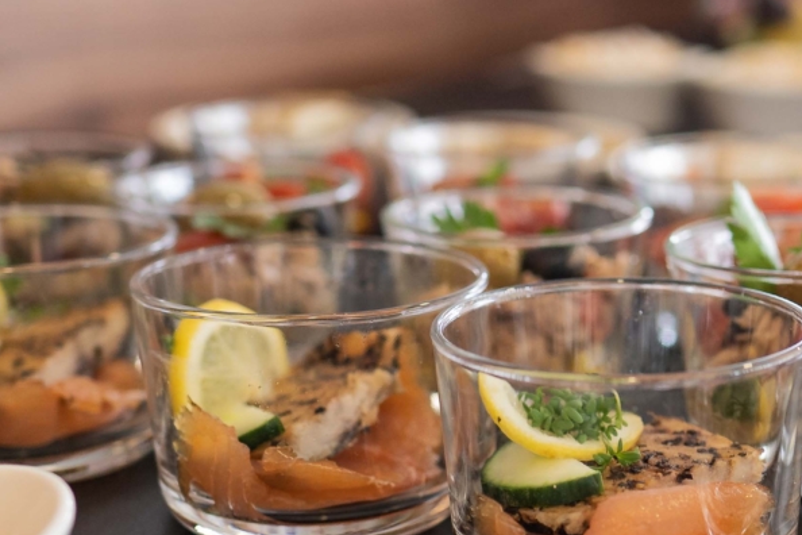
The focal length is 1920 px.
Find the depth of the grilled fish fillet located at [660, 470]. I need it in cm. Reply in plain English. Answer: The camera is 43.7 centimeters from the grilled fish fillet located at [660, 470].
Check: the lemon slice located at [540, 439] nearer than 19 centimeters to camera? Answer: No
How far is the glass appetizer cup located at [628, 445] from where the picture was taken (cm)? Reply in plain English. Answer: I'd say 44.4 centimeters.
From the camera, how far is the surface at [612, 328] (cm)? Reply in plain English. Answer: Depth: 49.2 centimeters.
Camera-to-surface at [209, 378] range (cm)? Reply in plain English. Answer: Somewhere near 46.5 centimeters.
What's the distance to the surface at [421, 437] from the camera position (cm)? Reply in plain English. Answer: Depth: 48.0 centimeters.
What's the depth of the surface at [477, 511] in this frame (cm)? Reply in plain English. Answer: The camera is 44.1 centimeters from the surface at [477, 511].
